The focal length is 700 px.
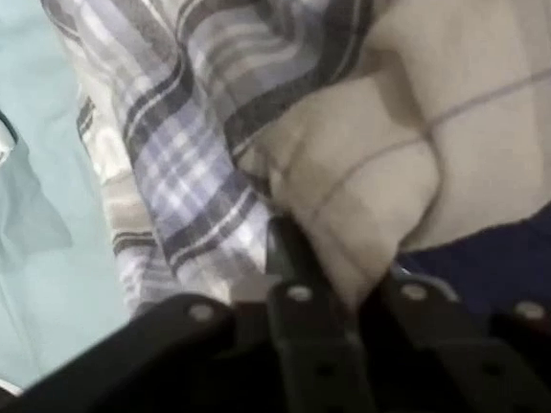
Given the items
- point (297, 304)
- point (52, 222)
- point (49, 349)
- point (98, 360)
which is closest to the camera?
point (98, 360)

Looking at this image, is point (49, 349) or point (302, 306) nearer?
point (302, 306)

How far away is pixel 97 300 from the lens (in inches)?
20.92

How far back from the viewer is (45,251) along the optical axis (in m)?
0.518

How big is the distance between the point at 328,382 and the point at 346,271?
0.043m

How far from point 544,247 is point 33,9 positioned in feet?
1.076

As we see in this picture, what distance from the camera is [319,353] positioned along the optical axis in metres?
0.104

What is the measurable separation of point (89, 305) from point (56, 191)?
0.102 meters

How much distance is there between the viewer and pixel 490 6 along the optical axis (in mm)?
141

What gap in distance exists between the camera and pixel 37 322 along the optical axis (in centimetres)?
55.8

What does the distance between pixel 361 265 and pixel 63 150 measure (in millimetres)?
370

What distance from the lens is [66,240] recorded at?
50.8 cm

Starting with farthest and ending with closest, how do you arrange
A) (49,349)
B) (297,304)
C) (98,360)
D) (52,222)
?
1. (49,349)
2. (52,222)
3. (297,304)
4. (98,360)

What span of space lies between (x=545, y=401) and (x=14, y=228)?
1.557ft

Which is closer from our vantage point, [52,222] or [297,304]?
[297,304]

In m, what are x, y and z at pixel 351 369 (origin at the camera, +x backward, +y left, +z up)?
(-0.101, -0.010, -0.023)

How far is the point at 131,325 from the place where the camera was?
11.6 cm

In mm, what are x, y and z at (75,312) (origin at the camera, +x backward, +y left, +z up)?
(-544, 159, -84)

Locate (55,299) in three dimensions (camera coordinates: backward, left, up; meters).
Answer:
(-0.541, 0.174, -0.074)

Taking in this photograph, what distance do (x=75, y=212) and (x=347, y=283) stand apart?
38.8 cm

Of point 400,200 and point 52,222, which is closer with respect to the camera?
point 400,200

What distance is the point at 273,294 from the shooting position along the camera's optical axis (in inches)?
5.06

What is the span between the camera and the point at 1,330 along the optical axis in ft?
1.870
